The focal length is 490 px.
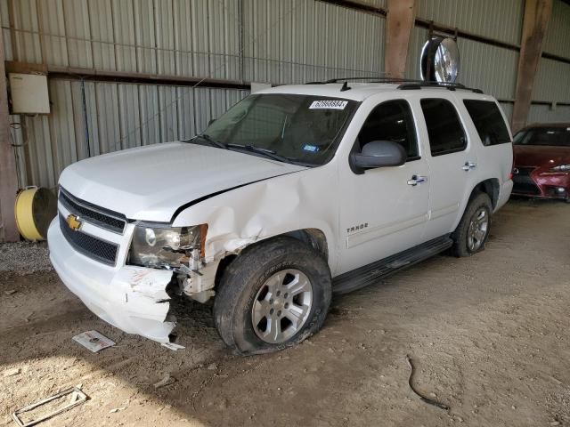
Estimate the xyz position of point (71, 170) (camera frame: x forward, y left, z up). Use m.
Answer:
(3.72, 1.63, 0.33)

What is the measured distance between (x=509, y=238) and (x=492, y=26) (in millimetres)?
10393

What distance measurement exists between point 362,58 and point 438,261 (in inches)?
252

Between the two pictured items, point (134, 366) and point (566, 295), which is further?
point (566, 295)

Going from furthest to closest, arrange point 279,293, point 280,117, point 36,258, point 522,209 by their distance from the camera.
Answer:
point 522,209
point 36,258
point 280,117
point 279,293

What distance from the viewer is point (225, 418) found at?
278cm

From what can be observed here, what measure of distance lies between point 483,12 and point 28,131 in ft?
42.3

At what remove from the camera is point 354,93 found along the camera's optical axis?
407cm

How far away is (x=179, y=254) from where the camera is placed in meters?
2.84

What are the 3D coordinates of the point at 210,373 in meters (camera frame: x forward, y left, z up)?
(3.22, 0.49, -1.05)

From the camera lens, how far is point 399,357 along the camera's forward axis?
137 inches

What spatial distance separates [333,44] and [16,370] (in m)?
8.50

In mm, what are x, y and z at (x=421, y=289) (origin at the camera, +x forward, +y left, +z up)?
(4750, -1332, -742)

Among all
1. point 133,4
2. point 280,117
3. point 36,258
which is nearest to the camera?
point 280,117

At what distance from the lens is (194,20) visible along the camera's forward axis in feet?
24.3

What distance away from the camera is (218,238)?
292cm

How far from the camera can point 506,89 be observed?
52.9 ft

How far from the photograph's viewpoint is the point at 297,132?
394cm

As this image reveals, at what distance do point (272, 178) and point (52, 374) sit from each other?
1927 mm

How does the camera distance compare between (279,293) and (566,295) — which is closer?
(279,293)

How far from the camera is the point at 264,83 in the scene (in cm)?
860

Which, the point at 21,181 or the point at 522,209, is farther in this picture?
the point at 522,209

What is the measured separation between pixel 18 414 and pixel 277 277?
1713 millimetres
